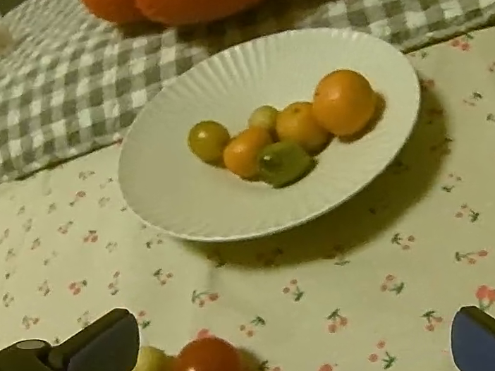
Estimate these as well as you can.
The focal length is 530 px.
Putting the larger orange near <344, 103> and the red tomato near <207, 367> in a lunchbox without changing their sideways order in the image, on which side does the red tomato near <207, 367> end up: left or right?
Left.

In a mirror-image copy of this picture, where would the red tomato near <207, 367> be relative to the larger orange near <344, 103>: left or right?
Right.

